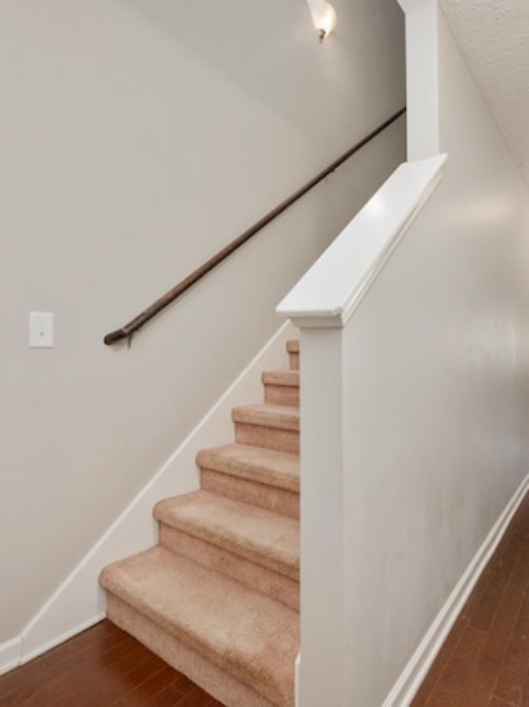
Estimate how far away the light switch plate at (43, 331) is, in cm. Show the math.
Edge pixels: (41, 311), (41, 348)
Real size ~ 12.5 cm
Apparent size = 348 - 311 = 37 px
Focal length ~ 440 px
Distance from the camera = focal length * real size / apparent size = 440 * 12.5 / 37 = 148.6 cm
